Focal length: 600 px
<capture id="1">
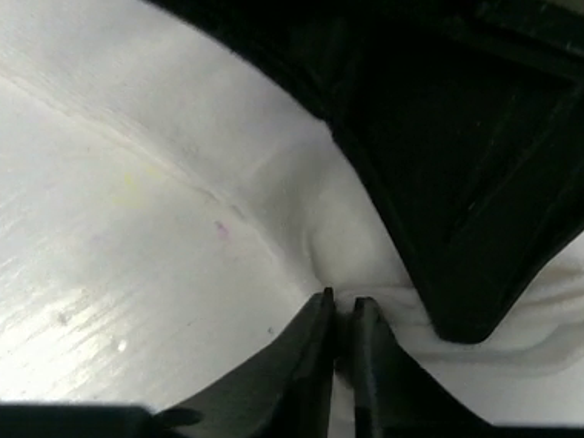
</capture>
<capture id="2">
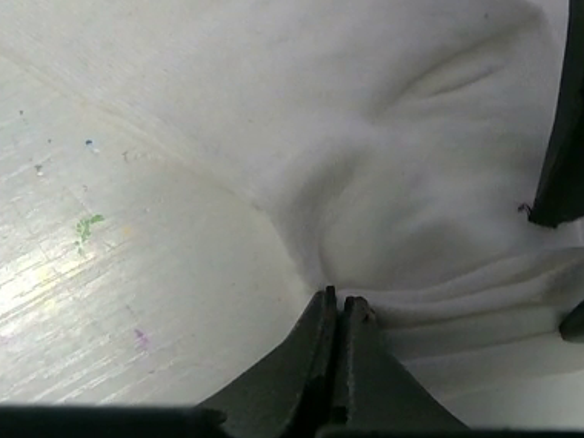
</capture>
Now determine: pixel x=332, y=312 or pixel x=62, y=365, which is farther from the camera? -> Looks like pixel x=62, y=365.
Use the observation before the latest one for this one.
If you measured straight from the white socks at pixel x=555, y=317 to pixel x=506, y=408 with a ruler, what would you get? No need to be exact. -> Straight line: 3 centimeters.
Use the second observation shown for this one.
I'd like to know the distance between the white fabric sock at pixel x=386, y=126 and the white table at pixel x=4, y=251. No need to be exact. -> Roughly 10 centimeters.
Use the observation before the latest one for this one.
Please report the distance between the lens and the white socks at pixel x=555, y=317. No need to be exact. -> Around 17 centimeters.
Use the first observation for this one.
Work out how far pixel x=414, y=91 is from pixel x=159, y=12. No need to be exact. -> The distance is about 10 centimeters.
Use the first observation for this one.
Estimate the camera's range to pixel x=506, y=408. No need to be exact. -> 16 centimeters from the camera.
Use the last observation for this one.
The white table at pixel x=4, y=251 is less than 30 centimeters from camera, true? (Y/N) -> Y
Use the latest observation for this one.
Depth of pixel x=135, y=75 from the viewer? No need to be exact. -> Close to 16 centimeters.
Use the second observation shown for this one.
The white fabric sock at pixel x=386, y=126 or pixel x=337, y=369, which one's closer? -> Pixel x=337, y=369 is in front.
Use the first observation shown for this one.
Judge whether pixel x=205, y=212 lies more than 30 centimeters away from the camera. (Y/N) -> N
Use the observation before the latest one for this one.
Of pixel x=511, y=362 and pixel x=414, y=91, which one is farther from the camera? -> Pixel x=511, y=362 is further away.
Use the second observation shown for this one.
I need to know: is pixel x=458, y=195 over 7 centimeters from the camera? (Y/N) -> Y
